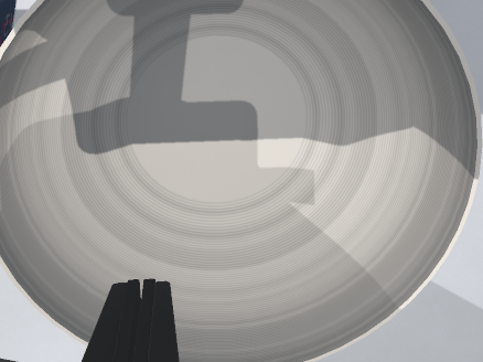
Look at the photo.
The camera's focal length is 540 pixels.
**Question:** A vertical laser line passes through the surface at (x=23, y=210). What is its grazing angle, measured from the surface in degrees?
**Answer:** 23 degrees

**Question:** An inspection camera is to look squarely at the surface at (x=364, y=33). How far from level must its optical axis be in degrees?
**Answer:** 44 degrees

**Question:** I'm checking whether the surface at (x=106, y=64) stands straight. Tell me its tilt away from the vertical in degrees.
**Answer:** 52 degrees

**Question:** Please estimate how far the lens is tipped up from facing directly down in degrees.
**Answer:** 28 degrees

